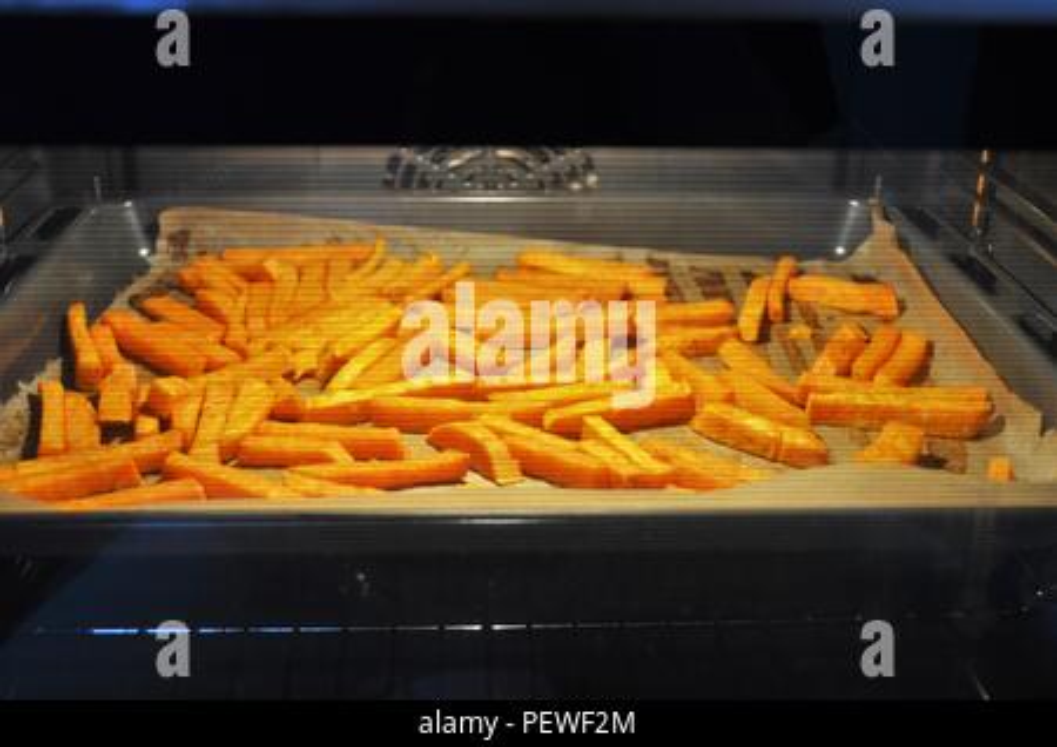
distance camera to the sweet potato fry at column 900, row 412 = 77.7 centimetres
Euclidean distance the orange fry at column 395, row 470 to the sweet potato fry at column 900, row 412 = 21.1 centimetres
